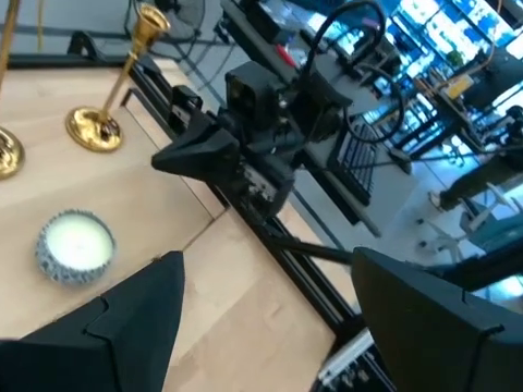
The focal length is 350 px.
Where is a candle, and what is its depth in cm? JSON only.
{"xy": [74, 252], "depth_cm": 28.7}
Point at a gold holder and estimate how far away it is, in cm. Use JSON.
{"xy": [94, 130], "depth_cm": 40.4}
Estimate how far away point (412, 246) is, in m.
3.363
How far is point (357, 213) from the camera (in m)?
0.926
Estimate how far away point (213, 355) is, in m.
0.518
